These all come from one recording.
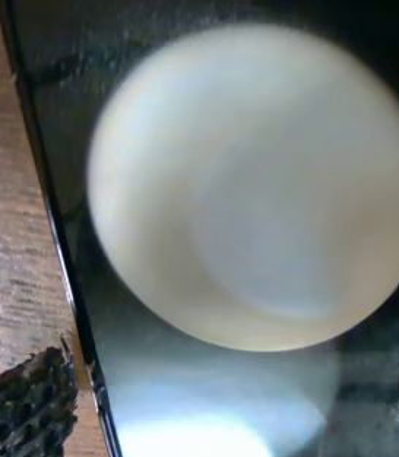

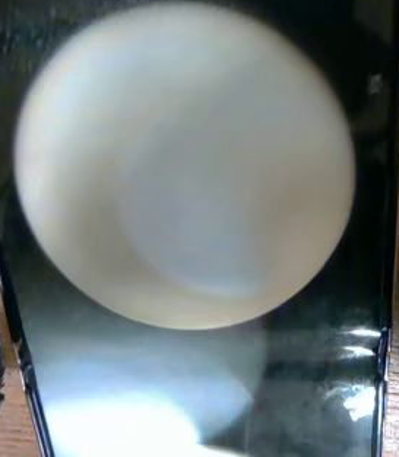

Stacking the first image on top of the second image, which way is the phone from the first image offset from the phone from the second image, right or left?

Right

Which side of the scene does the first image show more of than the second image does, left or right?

Left

